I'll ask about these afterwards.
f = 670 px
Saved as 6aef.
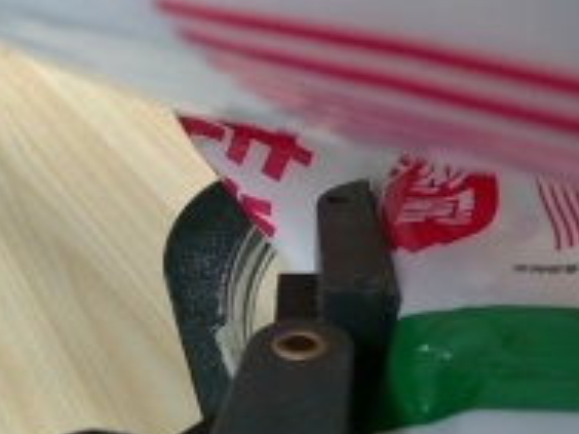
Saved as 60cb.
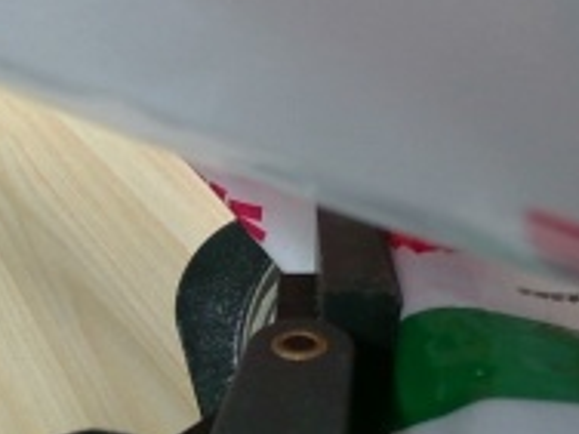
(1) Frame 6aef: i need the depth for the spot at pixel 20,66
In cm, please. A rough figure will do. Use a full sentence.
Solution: In camera coordinates, the spot at pixel 20,66 has a depth of 33 cm.
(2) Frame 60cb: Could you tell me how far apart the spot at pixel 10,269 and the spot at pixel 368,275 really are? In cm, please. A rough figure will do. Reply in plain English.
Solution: Straight-line distance, the spot at pixel 10,269 to the spot at pixel 368,275: 22 cm.
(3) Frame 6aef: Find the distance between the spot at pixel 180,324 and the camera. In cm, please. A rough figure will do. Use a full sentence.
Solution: The photo places the spot at pixel 180,324 at a depth of 10 cm.
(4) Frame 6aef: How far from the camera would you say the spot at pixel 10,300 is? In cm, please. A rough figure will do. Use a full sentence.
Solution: Seen from the camera, the spot at pixel 10,300 lies at a depth of 25 cm.
